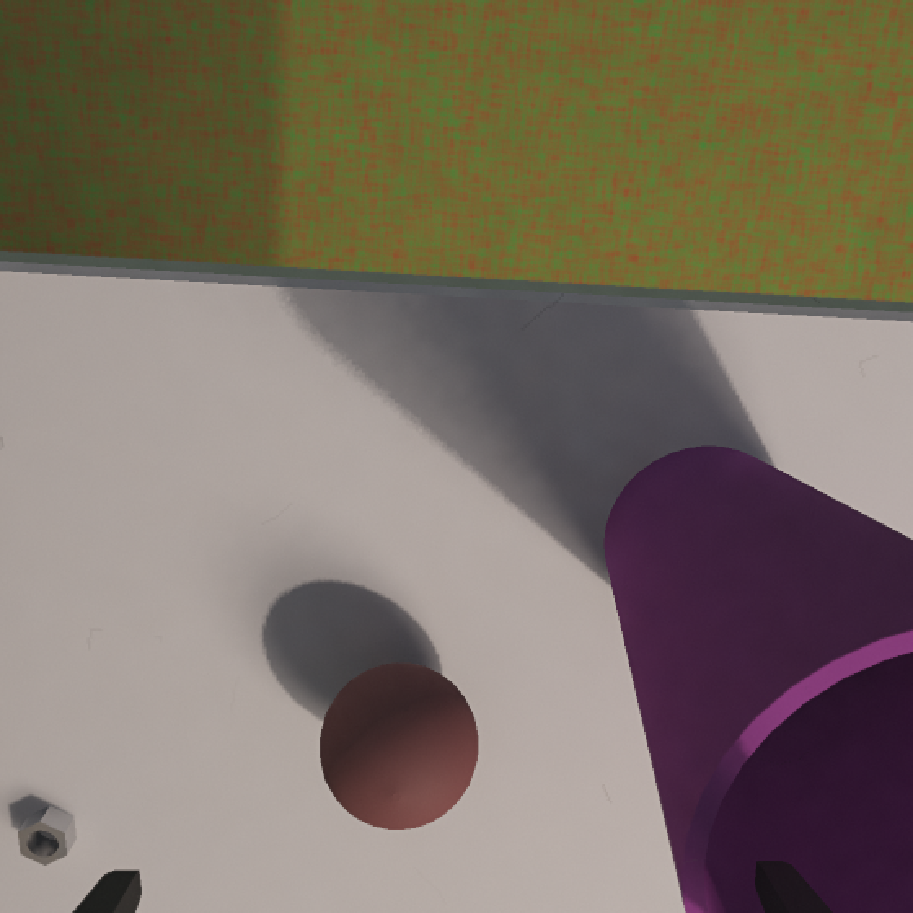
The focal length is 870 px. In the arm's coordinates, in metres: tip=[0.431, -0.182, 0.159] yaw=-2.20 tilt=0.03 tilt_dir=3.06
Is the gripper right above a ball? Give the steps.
Ball: pixel (398, 745)
Spot straight below the gripper: (442, 598)
Error right in the picture ~ -0.010 m
Error up in the picture ~ -0.018 m
Picture right, in the arm's axes = (cos(yaw), sin(yaw)) = (cos(-2.20), sin(-2.20)) = (-0.589, -0.808)
Picture up, in the arm's axes = (-sin(yaw), cos(yaw)) = (0.808, -0.589)
Move = error right * picture right + error up * picture up = -0.010 * (-0.589, -0.808) + (-0.018) * (0.808, -0.589) = (-0.009, 0.019) m
Goal = tip + move = (0.431, -0.182) + (-0.009, 0.019) = (0.422, -0.163) m
Length of the move = sqrt((-0.009)**2 + 0.019**2) = 0.021 m
Lined up (within 0.02 m)? 0.021 >= 0.02, so no
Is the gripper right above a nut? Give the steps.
Nut: pixel (44, 845)
Spot straight below the gripper: (442, 598)
Error right in the picture ~ -0.112 m
Error up in the picture ~ -0.073 m
Picture right, in the arm's axes = (cos(yaw), sin(yaw)) = (cos(-2.20), sin(-2.20)) = (-0.589, -0.808)
Picture up, in the arm's axes = (-sin(yaw), cos(yaw)) = (0.808, -0.589)
Move = error right * picture right + error up * picture up = -0.112 * (-0.589, -0.808) + (-0.073) * (0.808, -0.589) = (0.007, 0.133) m
Goal = tip + move = (0.431, -0.182) + (0.007, 0.133) = (0.438, -0.049) m
Length of the move = sqrt(0.007**2 + 0.133**2) = 0.133 m
Lined up (within 0.02 m)? 0.133 >= 0.02, so no
